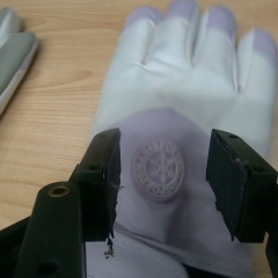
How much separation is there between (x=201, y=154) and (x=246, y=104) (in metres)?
0.038

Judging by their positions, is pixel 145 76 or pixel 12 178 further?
pixel 12 178

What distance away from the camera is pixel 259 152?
0.117 meters

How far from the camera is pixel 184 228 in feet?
0.324

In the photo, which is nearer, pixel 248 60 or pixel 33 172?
pixel 248 60

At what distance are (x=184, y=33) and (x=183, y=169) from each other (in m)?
0.094

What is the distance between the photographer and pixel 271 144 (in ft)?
0.509

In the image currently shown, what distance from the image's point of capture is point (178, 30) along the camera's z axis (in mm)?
157

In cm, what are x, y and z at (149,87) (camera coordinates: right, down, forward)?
(0.5, -2.8, 13.5)

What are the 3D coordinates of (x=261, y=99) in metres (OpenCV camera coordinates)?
(0.062, -0.020, 0.127)

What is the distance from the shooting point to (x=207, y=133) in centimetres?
11.7

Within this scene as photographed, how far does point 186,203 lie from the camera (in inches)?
3.98

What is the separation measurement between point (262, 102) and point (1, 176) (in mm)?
179

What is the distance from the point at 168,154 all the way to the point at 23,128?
0.457ft

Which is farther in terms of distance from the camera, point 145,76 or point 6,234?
point 145,76

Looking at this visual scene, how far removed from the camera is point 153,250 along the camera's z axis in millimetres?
93

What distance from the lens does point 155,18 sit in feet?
0.576
